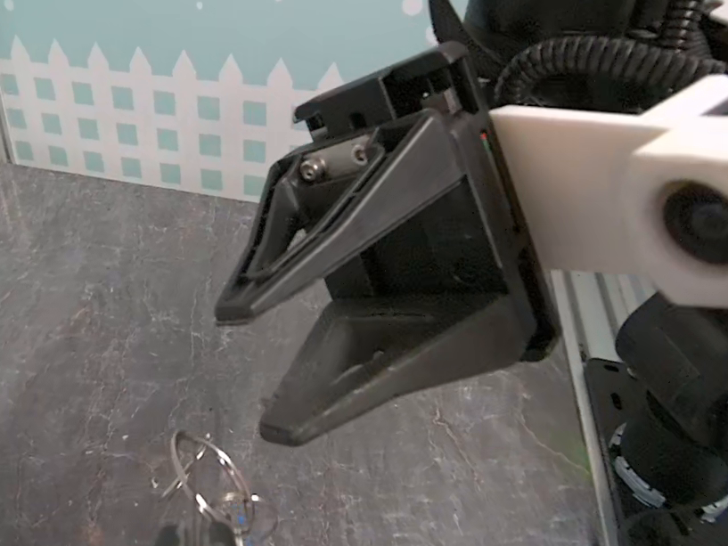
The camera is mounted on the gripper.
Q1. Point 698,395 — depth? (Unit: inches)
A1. About 16.3 in

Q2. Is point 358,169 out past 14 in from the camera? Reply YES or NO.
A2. NO

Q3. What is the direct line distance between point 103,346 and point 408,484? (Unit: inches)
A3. About 11.0 in

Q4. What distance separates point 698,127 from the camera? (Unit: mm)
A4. About 154 mm

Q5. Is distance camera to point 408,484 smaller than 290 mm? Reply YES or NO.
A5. NO

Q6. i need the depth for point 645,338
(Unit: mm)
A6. About 442 mm

